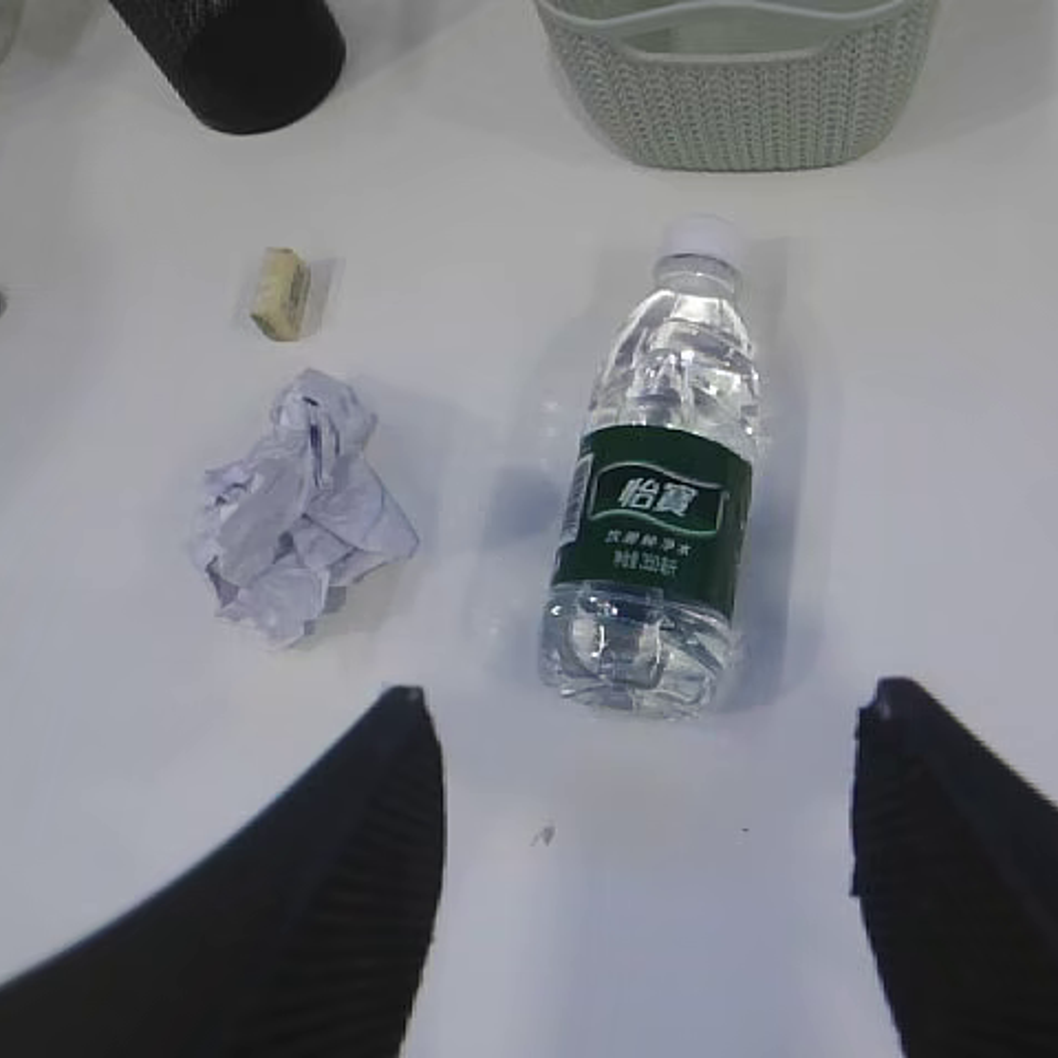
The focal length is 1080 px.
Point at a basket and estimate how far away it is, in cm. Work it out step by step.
Position in the image: (748, 91)
Endpoints: (565, 85), (915, 85)
Span in the image = 915 - 565 = 350 px
Physical span: about 13.4 cm
Depth = focal length * physical span / span in the image = 1080 * 13.4 / 350 = 41.3 cm
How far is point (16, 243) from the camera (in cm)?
50.0
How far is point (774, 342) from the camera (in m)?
0.42
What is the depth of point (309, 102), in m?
0.50
